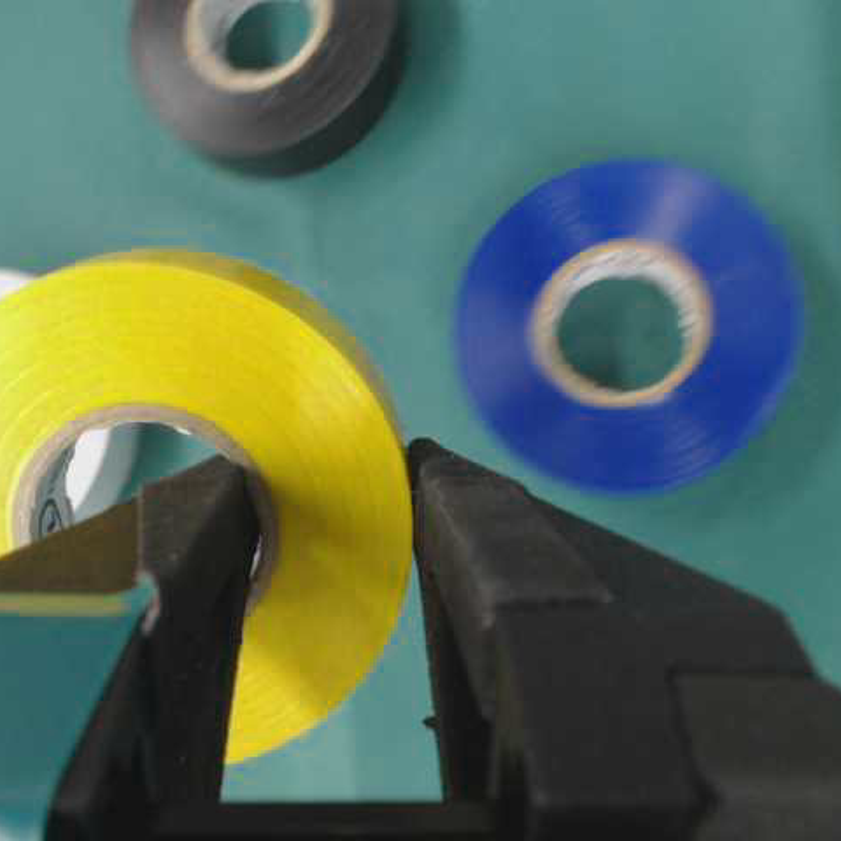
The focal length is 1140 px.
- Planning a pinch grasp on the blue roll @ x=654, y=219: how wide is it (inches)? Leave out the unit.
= 2.9
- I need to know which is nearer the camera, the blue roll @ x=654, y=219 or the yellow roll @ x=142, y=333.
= yellow roll
